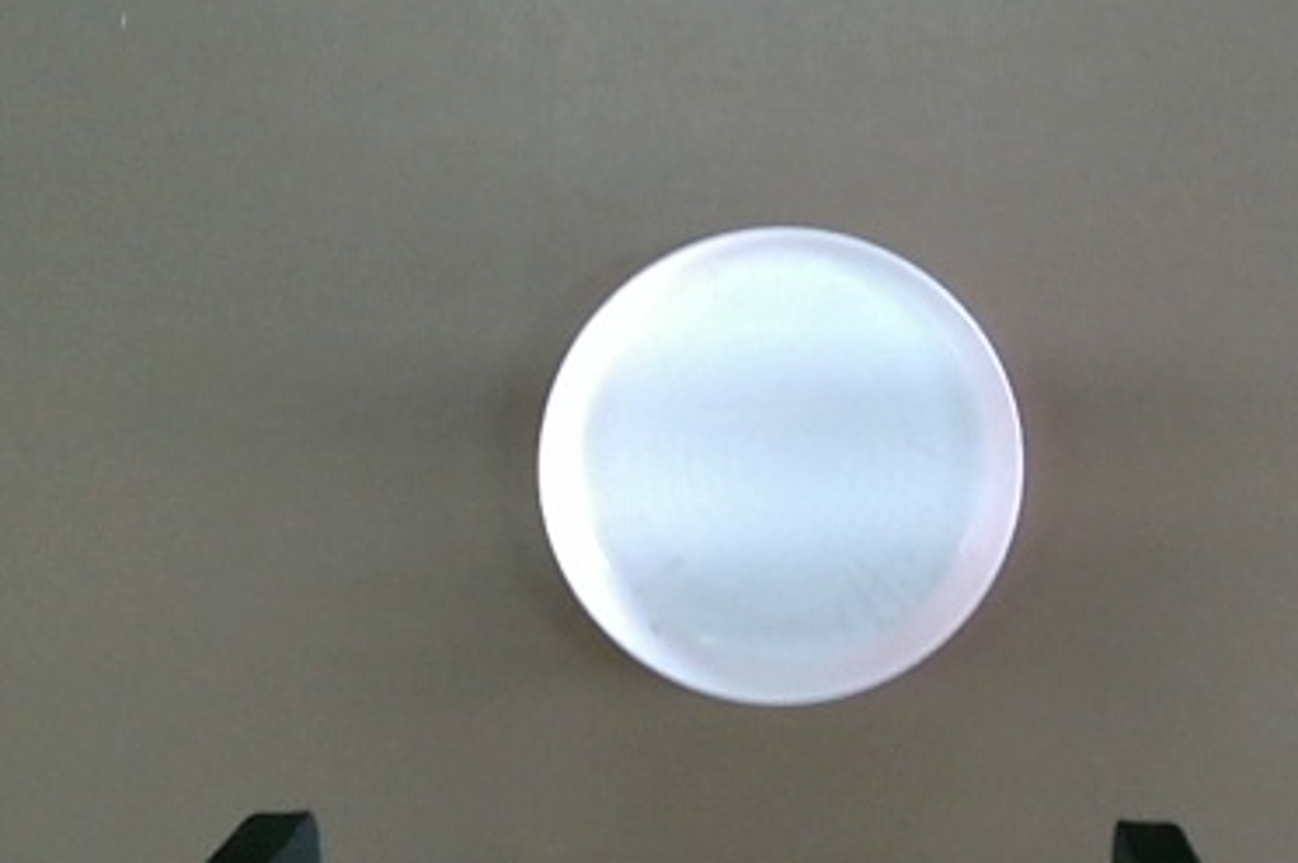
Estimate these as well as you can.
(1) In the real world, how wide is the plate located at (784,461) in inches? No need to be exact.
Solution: 7
